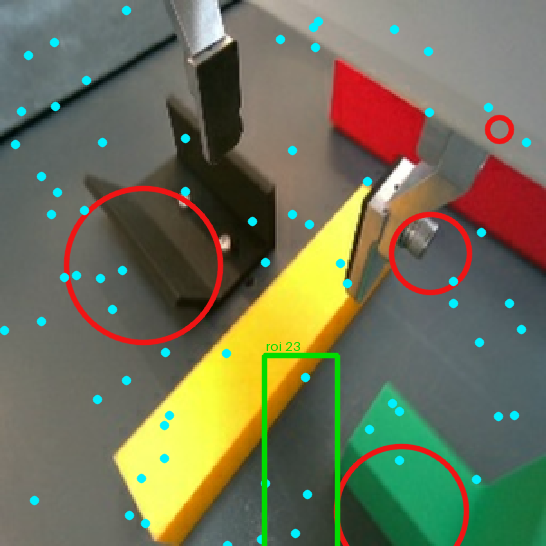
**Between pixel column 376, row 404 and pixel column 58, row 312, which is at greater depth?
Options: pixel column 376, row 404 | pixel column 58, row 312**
pixel column 58, row 312

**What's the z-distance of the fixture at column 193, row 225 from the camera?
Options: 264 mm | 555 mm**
264 mm

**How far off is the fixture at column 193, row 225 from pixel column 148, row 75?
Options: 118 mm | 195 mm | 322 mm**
195 mm

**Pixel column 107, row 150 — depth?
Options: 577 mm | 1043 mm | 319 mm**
319 mm

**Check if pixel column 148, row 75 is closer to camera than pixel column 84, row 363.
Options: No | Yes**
No

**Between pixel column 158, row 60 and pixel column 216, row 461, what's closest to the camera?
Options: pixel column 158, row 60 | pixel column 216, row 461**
pixel column 216, row 461

